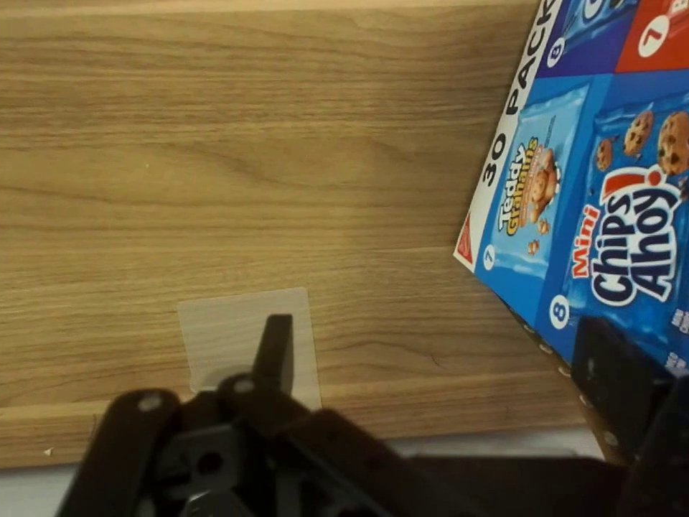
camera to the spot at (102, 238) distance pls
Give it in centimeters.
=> 34.8 centimeters
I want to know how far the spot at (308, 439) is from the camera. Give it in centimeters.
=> 9.0 centimeters
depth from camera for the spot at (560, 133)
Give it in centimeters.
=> 25.8 centimeters
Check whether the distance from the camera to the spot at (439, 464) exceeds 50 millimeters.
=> yes
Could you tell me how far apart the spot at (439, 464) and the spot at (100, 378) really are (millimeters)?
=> 354 millimeters
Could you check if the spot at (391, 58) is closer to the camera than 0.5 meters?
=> yes
